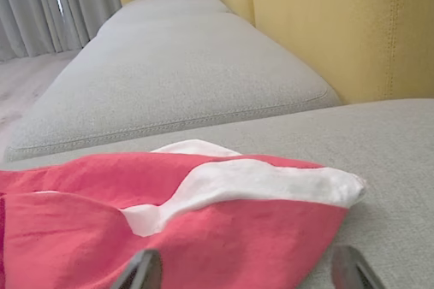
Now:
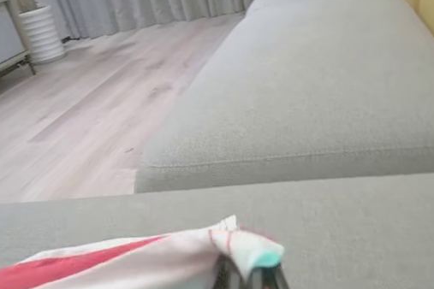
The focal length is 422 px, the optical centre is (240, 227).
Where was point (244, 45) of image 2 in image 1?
[101, 51]
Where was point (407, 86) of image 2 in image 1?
[258, 65]
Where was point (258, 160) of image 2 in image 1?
[135, 129]
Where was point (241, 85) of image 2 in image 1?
[106, 75]
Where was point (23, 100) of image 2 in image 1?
out of view
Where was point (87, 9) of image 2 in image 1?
out of view
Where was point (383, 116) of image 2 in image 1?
[243, 85]
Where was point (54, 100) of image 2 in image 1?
out of view
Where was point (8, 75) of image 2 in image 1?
out of view
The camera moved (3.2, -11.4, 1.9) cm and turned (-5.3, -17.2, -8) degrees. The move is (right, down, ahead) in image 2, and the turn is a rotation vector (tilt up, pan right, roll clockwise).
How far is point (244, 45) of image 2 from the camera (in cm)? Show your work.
Same point in image 1: (101, 51)
Lens distortion: small
With the camera's turn undone = (101, 51) rotated by (5.3, 17.2, 8) degrees = (257, 3)
Disparity in y = 3 - 45 = -42 px
Pixels from centre = 3 - 227 = -224 px
Depth = (focal length * move down - pixels from centre * move ahead) / disparity = (422 * (-11.4) - (-224) * 1.9) / (-42) = (-4810.8 - (-425.6)) / (-42) = -4385.2 / (-42) = 104.4 cm
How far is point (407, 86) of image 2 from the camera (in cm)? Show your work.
Same point in image 1: (258, 65)
Lens distortion: small
With the camera's turn undone = (258, 65) rotated by (5.3, 17.2, 8) degrees = (423, 19)
Disparity in y = 19 - 86 = -67 px
Pixels from centre = 19 - 227 = -208 px
Depth = (focal length * move down - pixels from centre * move ahead) / disparity = (422 * (-11.4) - (-208) * 1.9) / (-67) = (-4810.8 - (-395.2)) / (-67) = -4415.6 / (-67) = 65.9 cm
